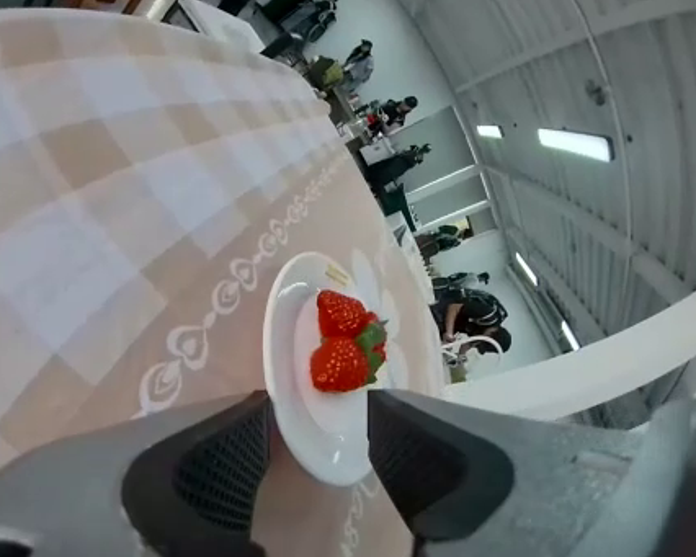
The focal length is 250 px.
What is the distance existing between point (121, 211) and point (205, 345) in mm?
66

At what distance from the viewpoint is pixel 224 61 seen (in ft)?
0.530

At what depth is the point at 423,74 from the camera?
406.5 centimetres

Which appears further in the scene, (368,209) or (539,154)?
(539,154)

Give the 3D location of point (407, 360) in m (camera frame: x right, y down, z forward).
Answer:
(0.082, 0.111, 0.325)

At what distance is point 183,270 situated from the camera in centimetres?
9.4

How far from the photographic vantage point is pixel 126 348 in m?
0.064

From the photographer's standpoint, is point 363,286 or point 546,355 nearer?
point 363,286

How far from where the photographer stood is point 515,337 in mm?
4445

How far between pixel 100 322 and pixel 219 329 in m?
0.051

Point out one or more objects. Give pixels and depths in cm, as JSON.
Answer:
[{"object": "strawberries", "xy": [342, 342], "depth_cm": 13.5}, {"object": "plate", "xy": [298, 335], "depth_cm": 14.1}]

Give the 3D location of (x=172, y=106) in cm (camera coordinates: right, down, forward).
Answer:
(-10.1, -10.2, 10.5)

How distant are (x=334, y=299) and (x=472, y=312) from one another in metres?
2.266

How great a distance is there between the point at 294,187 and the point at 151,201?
13.6 centimetres

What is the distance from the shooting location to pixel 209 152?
0.126 metres

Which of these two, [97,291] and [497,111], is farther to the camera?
[497,111]

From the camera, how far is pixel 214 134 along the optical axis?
133 mm

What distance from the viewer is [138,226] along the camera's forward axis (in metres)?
0.079
